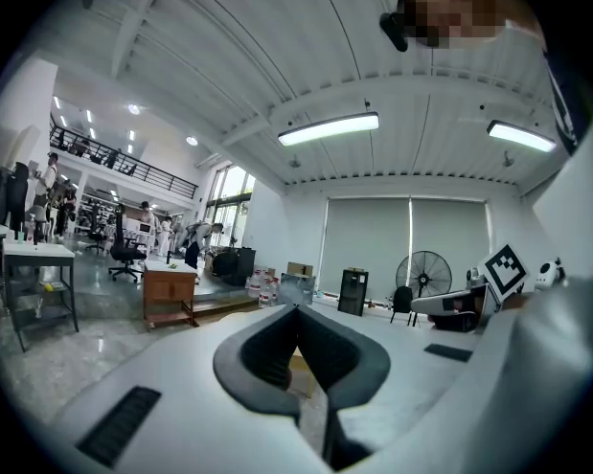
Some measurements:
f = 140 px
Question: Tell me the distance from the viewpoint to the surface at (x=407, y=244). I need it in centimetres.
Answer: 241.7 centimetres.

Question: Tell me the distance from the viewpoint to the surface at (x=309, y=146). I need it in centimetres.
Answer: 213.6 centimetres.

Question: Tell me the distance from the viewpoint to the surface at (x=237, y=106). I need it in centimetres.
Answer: 144.5 centimetres.

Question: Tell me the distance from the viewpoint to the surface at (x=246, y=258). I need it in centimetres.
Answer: 322.6 centimetres.

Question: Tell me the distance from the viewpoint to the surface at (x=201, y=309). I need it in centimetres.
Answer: 172.5 centimetres.

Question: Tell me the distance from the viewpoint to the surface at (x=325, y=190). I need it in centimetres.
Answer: 320.3 centimetres.

